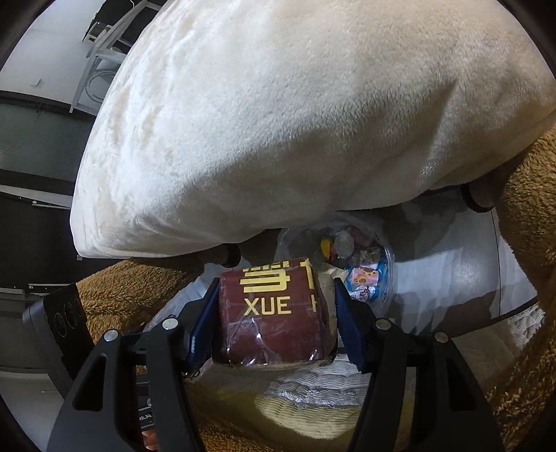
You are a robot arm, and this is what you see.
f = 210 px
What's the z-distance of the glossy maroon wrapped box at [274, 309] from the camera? About 9.1cm
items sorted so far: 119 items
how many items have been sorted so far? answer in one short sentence 119 items have been sorted so far.
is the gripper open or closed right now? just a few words closed around an item
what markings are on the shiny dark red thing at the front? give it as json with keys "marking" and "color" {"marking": "blocky symbols or characters", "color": "gold"}
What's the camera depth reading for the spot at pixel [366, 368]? About 5.9cm
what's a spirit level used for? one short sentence it's used to check whether a surface is perfectly horizontal or vertical.
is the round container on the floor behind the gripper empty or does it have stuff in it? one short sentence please it has some small colorful things in it.
